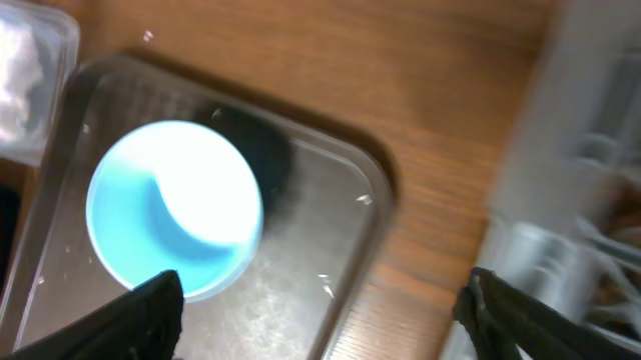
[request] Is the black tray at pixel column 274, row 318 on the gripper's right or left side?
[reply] Going by the photo, left.
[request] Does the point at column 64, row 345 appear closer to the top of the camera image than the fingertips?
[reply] No.
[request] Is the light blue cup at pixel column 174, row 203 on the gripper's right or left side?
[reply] Going by the photo, left.
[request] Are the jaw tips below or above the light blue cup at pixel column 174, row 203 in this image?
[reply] The jaw tips appear below the light blue cup at pixel column 174, row 203 in the image.
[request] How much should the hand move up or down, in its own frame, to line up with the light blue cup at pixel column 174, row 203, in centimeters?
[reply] Move the gripper 5.9 centimeters down.
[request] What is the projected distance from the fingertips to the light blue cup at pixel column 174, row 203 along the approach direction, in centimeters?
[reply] Around 16.3 centimeters to go.
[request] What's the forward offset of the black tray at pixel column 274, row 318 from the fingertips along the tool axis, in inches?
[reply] About 4.8 inches along the axis.
